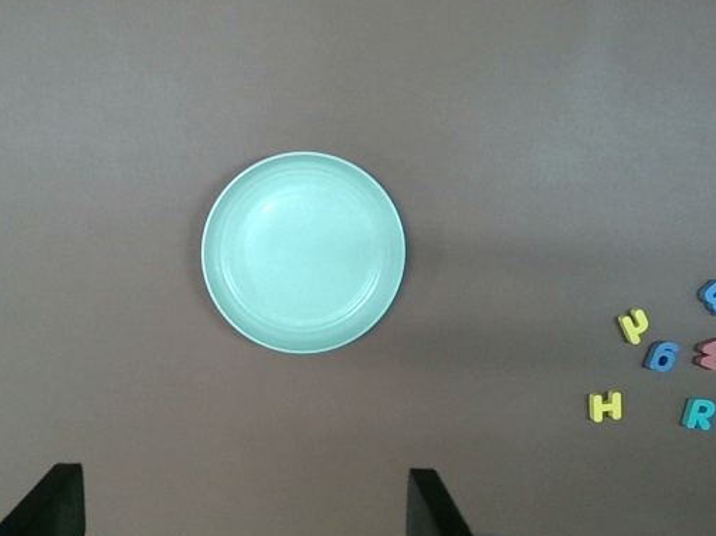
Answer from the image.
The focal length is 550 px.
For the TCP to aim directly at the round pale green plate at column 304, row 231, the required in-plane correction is 3.1 cm right and 8.3 cm up.
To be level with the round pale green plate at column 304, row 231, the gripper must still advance 40.0 cm.
